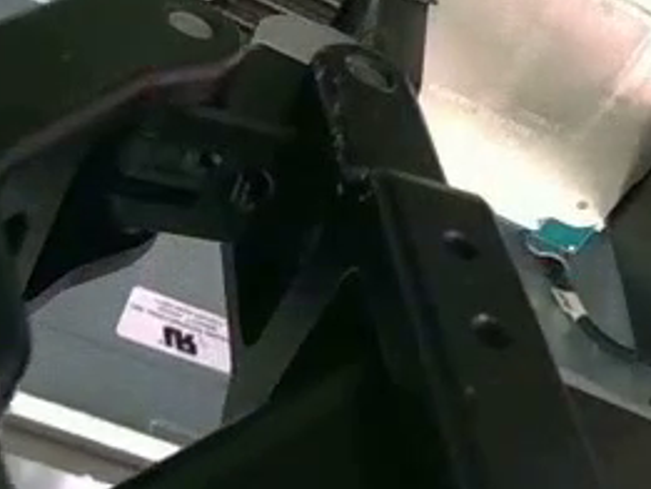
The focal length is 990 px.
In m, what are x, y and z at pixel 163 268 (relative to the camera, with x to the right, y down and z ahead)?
(-0.040, 0.006, 0.263)

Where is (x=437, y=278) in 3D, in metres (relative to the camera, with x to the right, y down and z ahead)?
(0.009, 0.003, 0.080)

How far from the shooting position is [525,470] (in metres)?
0.067

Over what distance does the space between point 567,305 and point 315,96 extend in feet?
0.756

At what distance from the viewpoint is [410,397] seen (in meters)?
0.074

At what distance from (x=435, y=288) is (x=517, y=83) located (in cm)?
6.9

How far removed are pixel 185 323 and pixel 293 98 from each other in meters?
0.151

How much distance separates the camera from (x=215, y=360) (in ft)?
0.823

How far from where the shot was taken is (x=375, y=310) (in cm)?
8.3

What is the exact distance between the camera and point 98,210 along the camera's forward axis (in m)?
0.101

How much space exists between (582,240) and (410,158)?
0.069m

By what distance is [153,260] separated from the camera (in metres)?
0.264

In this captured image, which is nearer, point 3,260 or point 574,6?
point 3,260

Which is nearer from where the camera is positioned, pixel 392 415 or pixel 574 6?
pixel 392 415

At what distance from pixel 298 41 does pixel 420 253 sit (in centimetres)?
4.8

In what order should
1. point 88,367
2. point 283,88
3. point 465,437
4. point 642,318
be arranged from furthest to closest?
point 88,367 > point 642,318 > point 283,88 > point 465,437

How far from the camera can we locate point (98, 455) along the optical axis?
22.1cm

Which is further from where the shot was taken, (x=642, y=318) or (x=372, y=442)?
(x=642, y=318)

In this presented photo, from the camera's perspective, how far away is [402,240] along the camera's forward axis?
0.272ft

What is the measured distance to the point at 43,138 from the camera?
82 mm

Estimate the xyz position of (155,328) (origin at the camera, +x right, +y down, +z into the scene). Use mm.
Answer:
(-40, 20, 251)

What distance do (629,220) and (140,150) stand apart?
0.080 m

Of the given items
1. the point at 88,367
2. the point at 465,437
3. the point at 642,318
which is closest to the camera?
the point at 465,437
